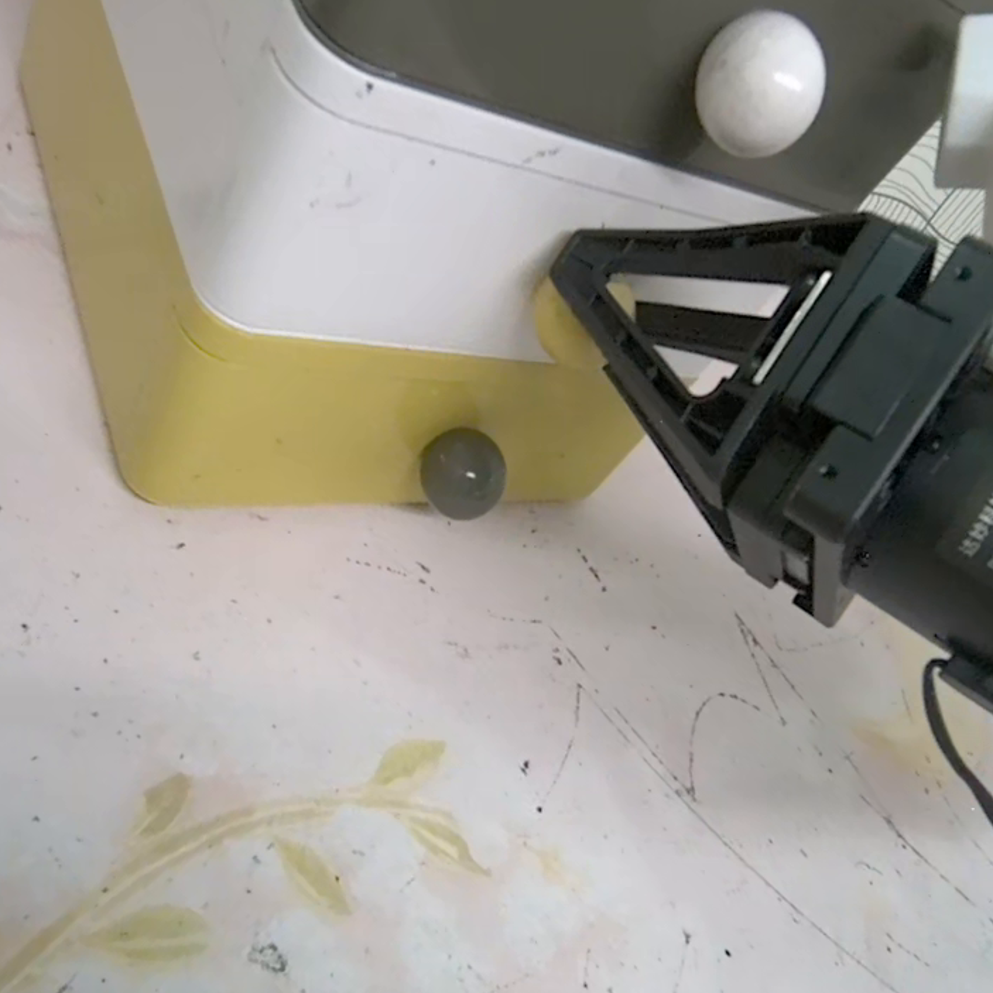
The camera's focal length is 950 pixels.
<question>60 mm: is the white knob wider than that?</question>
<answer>no</answer>
